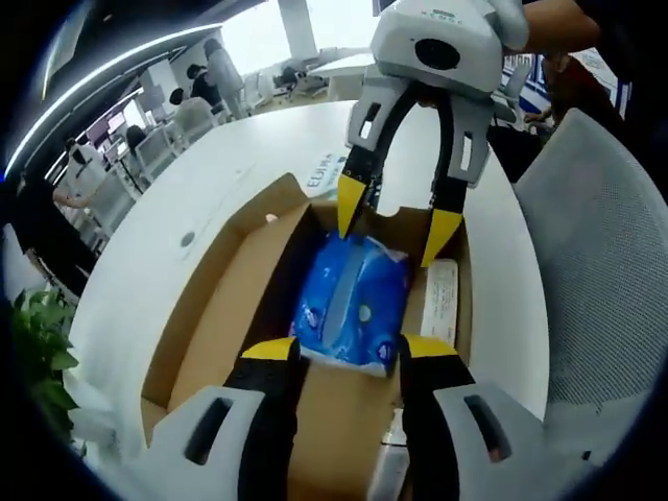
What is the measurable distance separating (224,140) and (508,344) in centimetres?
96.4

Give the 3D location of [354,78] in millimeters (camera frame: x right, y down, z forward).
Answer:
(118, -1745, 1897)

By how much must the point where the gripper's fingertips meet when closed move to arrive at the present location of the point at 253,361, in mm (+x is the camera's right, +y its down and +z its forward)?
(-35, -1, -48)

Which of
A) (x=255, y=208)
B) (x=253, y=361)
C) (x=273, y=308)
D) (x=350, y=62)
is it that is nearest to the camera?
(x=253, y=361)

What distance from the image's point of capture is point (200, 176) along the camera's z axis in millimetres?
530

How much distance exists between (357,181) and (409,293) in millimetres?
141

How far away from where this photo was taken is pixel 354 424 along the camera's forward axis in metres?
0.155

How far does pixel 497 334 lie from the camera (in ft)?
0.602

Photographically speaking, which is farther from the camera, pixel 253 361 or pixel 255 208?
pixel 255 208

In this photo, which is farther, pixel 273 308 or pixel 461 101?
pixel 273 308

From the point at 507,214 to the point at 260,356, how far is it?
369mm

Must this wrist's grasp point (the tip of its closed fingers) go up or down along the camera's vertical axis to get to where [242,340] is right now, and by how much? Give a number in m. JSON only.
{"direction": "down", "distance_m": 0.023}

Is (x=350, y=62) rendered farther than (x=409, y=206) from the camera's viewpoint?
Yes

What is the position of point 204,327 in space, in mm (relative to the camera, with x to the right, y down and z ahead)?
(-177, 108, 224)

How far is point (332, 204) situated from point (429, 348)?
162 millimetres

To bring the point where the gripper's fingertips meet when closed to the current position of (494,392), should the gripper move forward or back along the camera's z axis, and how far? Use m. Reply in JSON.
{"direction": "back", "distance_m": 0.079}

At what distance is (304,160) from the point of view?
454 mm

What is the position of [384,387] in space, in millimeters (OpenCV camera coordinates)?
(39, 139, 175)

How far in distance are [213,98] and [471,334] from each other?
3.407 m

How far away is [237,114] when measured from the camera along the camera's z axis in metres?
2.391

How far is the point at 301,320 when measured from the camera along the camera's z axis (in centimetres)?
18.3

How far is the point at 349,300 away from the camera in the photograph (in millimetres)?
180

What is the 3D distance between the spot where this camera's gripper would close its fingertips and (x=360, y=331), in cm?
5.5

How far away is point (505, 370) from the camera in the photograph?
0.512 feet

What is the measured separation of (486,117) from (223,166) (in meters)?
0.618

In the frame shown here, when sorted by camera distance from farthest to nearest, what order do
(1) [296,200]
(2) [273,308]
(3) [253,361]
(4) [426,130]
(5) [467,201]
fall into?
(4) [426,130] → (5) [467,201] → (1) [296,200] → (2) [273,308] → (3) [253,361]

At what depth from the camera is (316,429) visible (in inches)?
6.11
